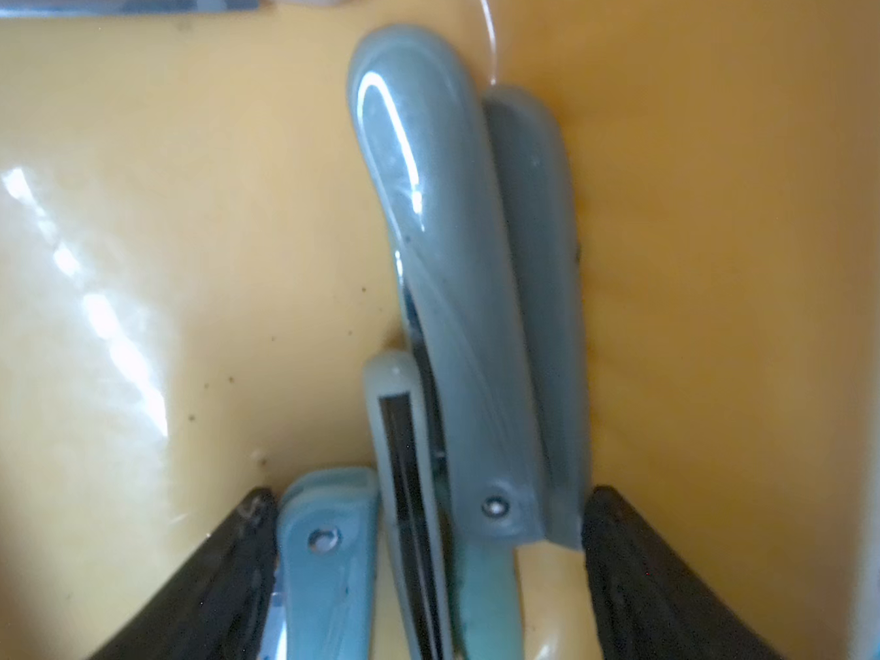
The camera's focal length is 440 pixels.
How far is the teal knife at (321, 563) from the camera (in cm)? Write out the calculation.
Actual span ≈ 2.0 cm
Edges: (280, 563), (376, 564)
Span in the image = √((376 − 280)² + (564 − 563)²) = 96 px
Depth = focal length × actual span / span in the image = 440 × 2.0 / 96 = 9.2 cm
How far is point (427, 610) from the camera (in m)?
0.094
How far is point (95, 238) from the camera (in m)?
0.079
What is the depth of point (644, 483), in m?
0.088
